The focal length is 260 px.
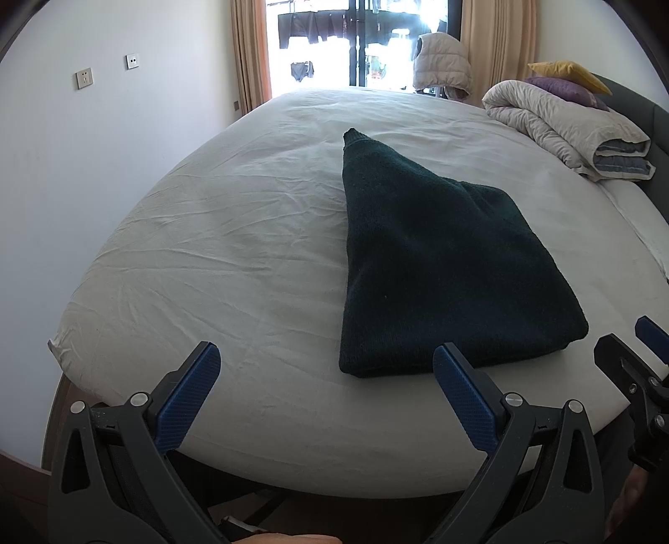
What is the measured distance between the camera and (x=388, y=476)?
125 mm

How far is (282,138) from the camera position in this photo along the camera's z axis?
1.614 feet

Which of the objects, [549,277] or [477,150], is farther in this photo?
[477,150]

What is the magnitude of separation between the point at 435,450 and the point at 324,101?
1042 millimetres

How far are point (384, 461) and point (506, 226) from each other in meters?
0.309

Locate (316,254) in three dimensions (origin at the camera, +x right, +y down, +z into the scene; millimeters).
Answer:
(-11, -14, 255)

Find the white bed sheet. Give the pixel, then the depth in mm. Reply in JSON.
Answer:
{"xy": [234, 260], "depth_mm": 249}

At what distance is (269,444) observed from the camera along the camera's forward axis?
0.462 feet

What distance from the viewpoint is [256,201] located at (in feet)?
1.053

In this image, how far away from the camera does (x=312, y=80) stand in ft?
9.527

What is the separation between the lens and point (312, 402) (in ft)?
0.529

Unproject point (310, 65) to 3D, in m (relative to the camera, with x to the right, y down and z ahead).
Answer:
(-0.239, -2.770, 2.736)

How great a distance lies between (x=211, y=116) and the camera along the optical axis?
1.537m

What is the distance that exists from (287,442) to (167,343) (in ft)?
0.429

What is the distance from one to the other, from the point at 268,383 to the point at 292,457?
57 millimetres

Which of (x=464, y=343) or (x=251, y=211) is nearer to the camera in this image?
(x=464, y=343)

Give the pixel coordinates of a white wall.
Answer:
[84,168]

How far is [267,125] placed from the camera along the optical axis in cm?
56.8

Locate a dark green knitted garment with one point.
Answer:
(435, 268)

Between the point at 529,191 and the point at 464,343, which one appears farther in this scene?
the point at 529,191
